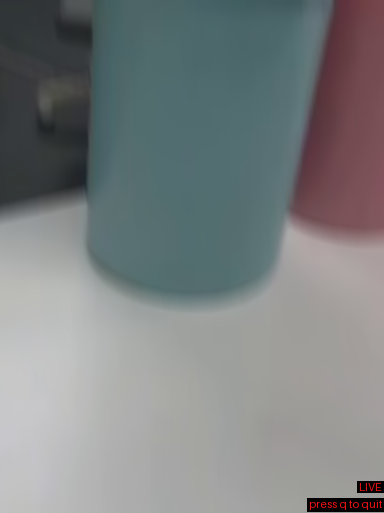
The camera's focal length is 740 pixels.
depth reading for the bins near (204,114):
0.39 meters.
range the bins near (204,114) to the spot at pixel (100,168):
0.09 meters.
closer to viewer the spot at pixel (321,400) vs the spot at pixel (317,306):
The spot at pixel (321,400).
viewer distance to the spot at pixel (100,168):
0.45 meters.
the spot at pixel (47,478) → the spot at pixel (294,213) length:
0.29 meters.
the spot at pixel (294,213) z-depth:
0.57 meters.
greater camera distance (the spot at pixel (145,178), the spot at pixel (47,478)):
The spot at pixel (145,178).
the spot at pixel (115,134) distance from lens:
0.42 meters.
